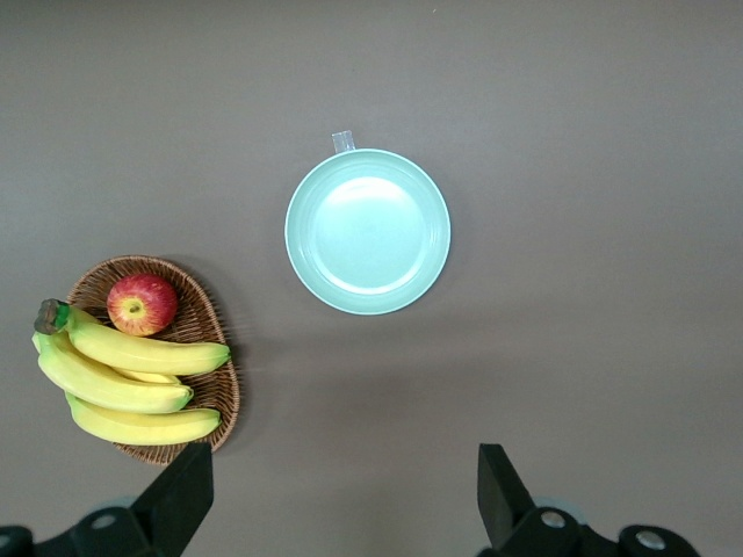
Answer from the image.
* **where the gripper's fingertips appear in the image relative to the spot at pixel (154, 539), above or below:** above
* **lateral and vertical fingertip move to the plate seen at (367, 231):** 0 inches to the right, 4 inches up
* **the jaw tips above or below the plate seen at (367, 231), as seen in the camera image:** below
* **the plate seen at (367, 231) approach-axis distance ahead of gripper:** 16 inches
